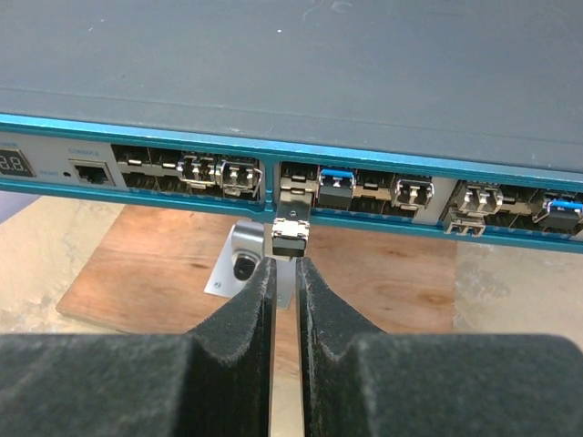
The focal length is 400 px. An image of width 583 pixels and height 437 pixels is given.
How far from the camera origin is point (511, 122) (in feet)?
0.507

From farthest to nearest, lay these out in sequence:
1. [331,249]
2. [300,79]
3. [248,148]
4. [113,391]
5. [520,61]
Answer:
[331,249] > [520,61] > [300,79] > [248,148] > [113,391]

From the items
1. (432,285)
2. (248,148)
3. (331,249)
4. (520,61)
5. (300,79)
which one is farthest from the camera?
(331,249)

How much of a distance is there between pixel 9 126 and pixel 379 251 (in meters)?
0.387

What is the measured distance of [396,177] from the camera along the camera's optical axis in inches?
5.71

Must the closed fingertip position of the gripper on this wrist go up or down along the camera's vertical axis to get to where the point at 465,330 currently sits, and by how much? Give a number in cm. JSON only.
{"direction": "down", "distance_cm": 8.7}

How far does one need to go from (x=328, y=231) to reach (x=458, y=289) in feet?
0.529

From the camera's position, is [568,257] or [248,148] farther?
[568,257]

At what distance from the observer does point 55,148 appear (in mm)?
155

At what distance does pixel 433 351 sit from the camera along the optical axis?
34 millimetres

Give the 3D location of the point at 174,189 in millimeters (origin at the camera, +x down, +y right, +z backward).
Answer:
(-12, -49, -167)

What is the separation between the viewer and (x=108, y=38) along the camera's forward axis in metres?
0.183

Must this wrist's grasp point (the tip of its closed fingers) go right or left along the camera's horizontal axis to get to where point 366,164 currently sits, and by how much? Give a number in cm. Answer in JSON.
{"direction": "right", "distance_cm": 2.9}

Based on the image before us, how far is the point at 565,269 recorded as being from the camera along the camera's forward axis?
17.20 inches

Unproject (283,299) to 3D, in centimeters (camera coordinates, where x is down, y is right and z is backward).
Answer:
(8.8, -0.9, -43.3)

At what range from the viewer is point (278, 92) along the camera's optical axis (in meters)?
0.160

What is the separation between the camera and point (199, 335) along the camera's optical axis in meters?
0.081

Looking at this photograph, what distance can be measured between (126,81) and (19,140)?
4.7 cm

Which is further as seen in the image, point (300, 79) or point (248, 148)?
point (300, 79)

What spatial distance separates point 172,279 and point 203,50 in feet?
1.104

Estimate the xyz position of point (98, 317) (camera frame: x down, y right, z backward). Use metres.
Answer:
(0.112, -0.217, -0.442)

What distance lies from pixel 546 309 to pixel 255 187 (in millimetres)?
397

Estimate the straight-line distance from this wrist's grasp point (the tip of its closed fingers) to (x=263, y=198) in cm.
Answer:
4.0

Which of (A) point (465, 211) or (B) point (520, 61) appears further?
(B) point (520, 61)

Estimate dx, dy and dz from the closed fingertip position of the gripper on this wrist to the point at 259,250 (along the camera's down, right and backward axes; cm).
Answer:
(0.5, -3.1, -26.2)

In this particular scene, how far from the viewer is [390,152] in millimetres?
140

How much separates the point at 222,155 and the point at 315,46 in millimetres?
79
